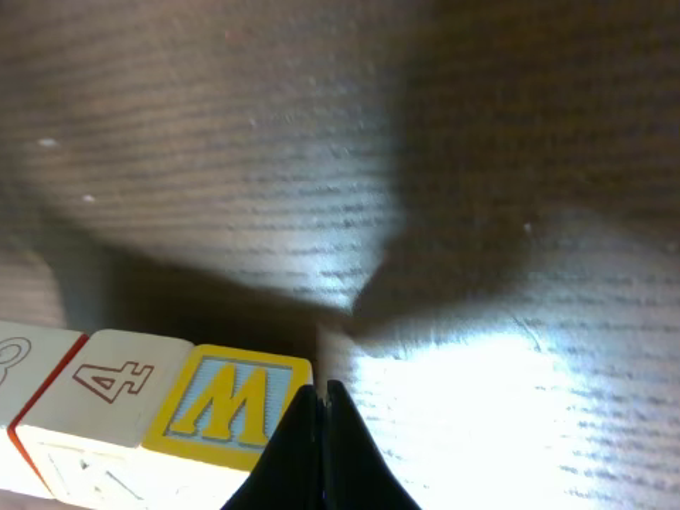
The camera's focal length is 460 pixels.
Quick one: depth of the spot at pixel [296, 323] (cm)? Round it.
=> Approx. 11 centimetres
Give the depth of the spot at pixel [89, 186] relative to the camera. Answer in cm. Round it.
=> Approx. 12 centimetres
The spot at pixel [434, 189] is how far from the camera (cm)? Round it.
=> Approx. 9 centimetres
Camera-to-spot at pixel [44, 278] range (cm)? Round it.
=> Approx. 13 centimetres
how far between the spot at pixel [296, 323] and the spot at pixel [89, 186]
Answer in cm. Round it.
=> Approx. 6 centimetres
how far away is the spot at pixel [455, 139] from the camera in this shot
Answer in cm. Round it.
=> Approx. 8 centimetres
